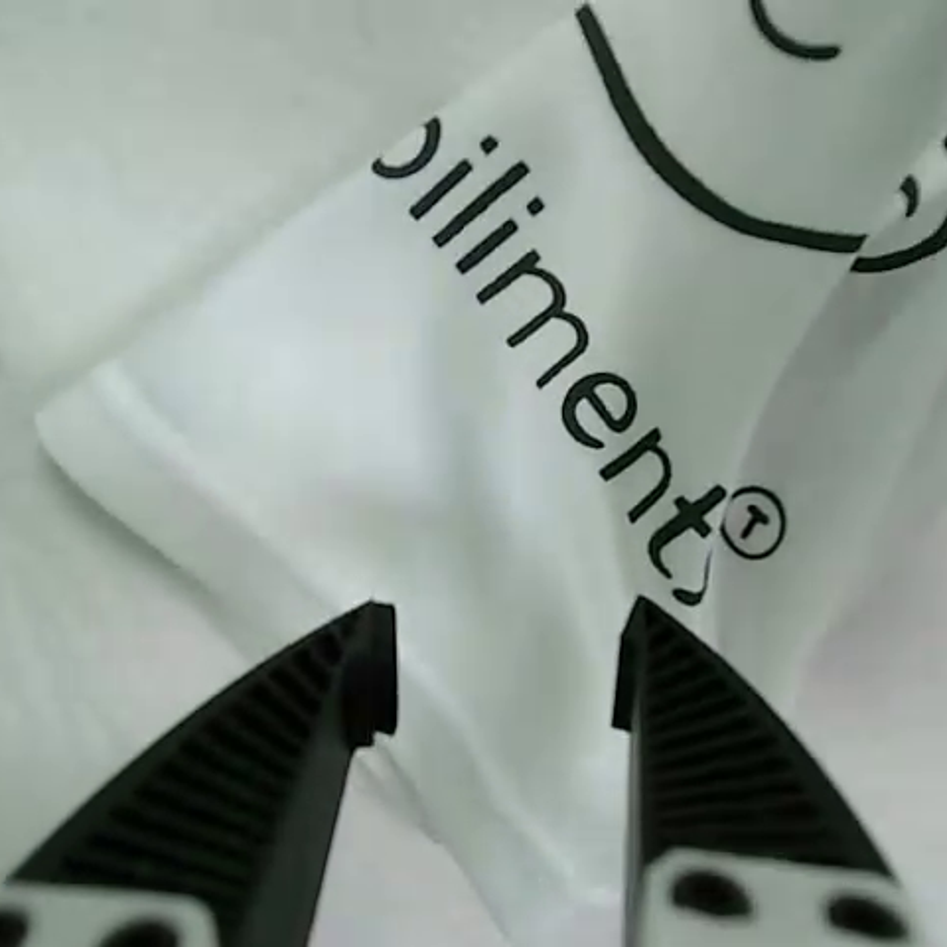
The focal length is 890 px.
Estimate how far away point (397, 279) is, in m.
0.155
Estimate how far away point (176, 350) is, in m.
0.160
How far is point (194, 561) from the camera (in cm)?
17.4
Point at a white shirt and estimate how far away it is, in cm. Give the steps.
Pixel: (468, 395)
Edges: (445, 107), (873, 546)
Size in pixels = √((873 - 445)² + (546 - 107)²) = 613 px
True size ≈ 11.1 cm
Depth = focal length · true size / size in pixels = 890 · 11.1 / 613 = 16.1 cm
